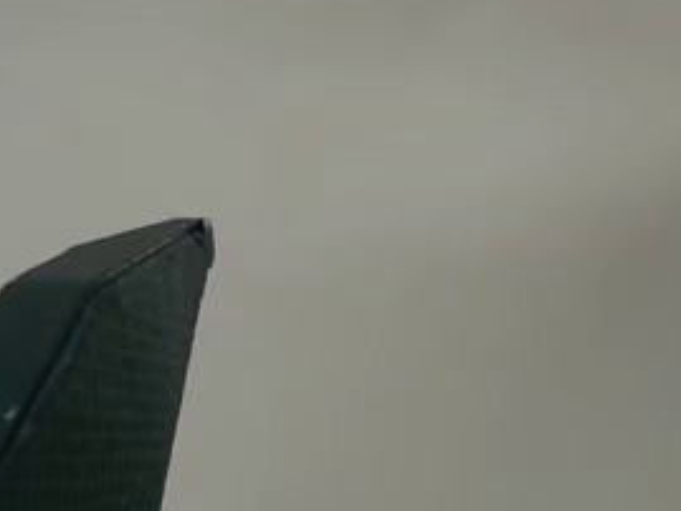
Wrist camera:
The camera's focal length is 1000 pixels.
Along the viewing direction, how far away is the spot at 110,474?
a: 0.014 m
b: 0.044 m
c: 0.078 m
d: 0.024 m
c
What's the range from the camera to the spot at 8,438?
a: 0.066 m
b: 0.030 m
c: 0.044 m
a
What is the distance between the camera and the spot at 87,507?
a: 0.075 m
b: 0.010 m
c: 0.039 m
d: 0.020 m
a
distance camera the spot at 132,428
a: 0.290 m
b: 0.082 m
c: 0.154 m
b
